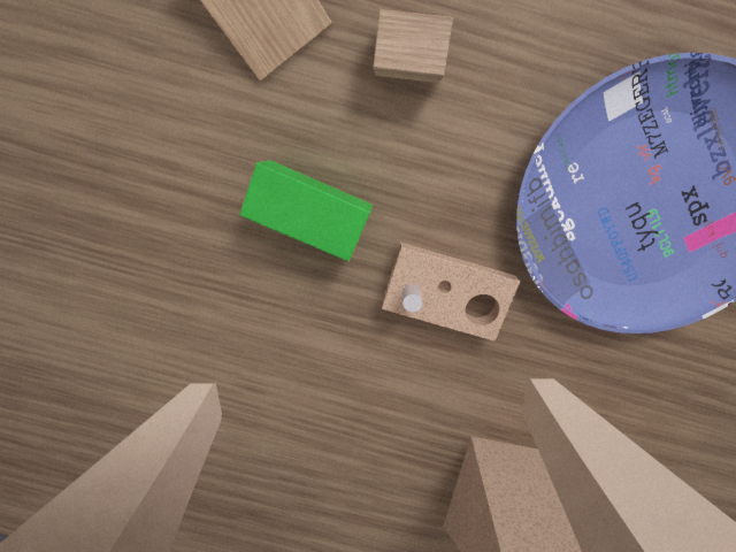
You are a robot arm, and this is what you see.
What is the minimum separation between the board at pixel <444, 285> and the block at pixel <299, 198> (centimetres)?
2.8 cm

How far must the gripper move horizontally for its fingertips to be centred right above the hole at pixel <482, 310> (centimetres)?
8.4 cm

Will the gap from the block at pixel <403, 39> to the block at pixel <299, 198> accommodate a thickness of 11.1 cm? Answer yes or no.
no

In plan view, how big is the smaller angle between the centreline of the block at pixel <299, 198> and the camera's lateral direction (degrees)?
23°

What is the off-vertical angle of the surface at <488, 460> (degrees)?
0°

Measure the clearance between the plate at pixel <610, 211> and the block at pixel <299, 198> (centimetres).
9.2 cm

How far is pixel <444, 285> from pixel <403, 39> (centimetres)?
15.4 cm

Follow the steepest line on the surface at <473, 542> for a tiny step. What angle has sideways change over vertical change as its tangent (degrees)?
0°

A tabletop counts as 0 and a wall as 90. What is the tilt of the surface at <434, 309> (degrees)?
0°

